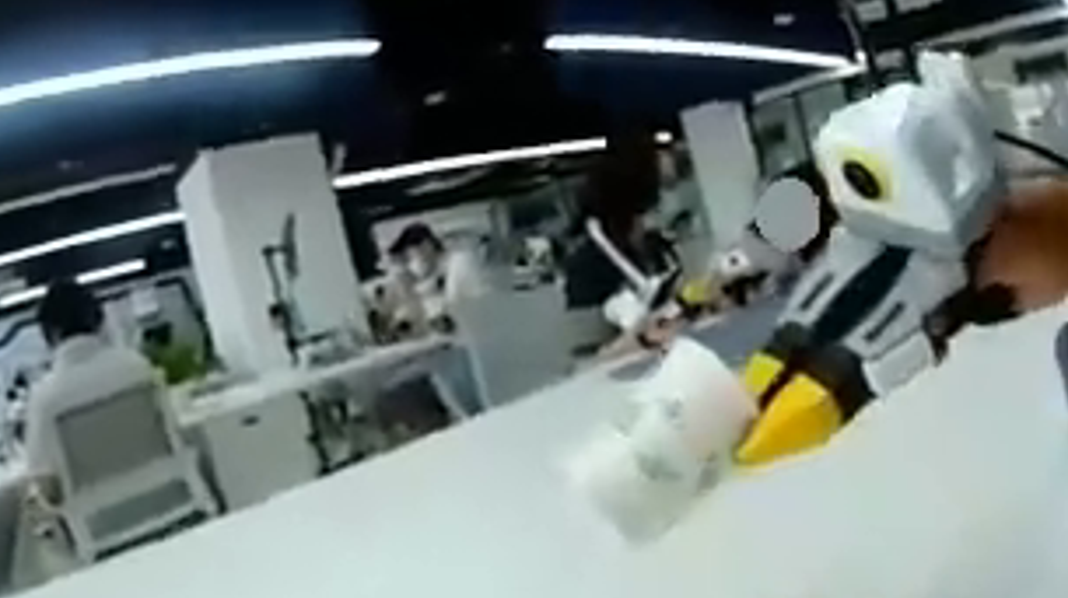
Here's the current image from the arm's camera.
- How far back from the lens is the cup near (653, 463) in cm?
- approx. 31.4 cm
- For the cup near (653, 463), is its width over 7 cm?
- no
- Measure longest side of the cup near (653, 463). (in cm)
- approx. 8.7 cm
